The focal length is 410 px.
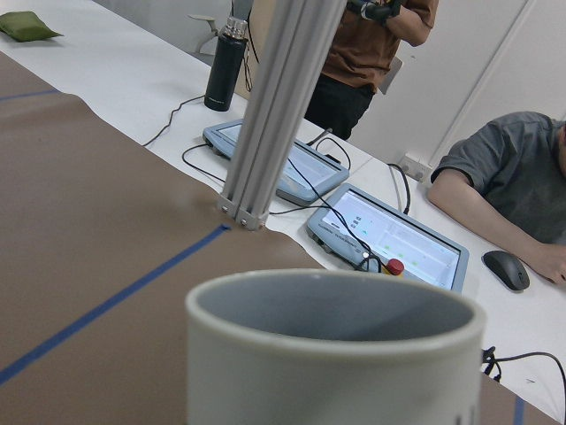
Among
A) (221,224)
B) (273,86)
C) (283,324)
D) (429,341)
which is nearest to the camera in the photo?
(429,341)

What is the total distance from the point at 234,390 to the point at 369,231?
71.6cm

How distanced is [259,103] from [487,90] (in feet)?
6.36

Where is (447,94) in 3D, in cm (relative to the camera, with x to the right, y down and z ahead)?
(85.2, -60.7, 212.6)

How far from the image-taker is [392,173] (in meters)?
1.12

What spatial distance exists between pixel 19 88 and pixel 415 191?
89.0cm

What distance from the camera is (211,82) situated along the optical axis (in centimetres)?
105.3

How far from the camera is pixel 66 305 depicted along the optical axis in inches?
14.82

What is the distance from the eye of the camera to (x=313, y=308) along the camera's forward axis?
0.16 meters

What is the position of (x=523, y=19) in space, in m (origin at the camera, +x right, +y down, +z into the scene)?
(1.086, -0.869, 1.849)

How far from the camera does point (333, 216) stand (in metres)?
0.79

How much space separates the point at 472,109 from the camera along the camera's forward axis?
2096 mm

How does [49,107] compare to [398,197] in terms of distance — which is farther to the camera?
[398,197]

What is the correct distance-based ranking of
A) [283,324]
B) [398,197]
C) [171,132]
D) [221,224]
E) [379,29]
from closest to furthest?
1. [283,324]
2. [221,224]
3. [171,132]
4. [398,197]
5. [379,29]

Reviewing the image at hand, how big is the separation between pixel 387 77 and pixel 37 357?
154.8 centimetres

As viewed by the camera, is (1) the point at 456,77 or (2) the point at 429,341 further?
(1) the point at 456,77

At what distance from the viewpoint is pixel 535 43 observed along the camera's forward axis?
6.121ft

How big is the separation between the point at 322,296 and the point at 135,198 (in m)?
0.43

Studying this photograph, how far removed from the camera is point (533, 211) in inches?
40.30

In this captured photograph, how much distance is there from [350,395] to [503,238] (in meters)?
1.01

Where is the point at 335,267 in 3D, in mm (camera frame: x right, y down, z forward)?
(90, 99, 713)

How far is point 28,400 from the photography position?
0.998 ft

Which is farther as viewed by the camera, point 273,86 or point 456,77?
point 456,77
